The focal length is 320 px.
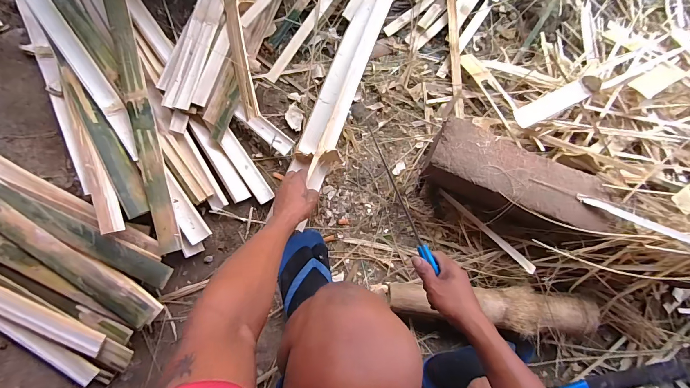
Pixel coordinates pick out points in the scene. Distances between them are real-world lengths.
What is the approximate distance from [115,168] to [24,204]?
0.507 ft

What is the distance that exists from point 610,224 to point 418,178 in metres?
0.367

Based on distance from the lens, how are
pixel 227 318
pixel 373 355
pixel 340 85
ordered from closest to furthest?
1. pixel 373 355
2. pixel 227 318
3. pixel 340 85

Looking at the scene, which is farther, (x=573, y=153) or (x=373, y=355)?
(x=573, y=153)

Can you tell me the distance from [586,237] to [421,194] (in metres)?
0.322

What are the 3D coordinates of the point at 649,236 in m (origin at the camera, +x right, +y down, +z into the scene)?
(0.542, 0.075, 0.575)

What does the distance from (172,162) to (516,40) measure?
0.866 meters

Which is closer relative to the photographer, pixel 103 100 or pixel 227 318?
pixel 227 318

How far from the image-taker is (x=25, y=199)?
0.577 meters

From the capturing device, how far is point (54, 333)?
1.906 ft

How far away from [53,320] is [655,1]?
5.307ft

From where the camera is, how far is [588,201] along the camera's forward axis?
60.2 cm

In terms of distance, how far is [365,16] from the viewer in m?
0.739

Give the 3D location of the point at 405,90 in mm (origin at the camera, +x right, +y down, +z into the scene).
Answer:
(141, -243, 756)

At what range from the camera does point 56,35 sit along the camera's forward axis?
0.616m

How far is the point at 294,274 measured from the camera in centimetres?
66.5

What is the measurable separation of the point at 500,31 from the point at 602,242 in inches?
22.05

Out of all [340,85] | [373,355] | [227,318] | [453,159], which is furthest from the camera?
[340,85]

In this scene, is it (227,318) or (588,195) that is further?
(588,195)

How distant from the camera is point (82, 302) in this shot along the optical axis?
1.882 feet

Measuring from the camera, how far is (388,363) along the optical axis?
252 millimetres

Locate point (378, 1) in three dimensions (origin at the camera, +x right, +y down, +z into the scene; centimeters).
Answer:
(7.7, -44.6, 74.7)

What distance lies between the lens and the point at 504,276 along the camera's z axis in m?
0.706
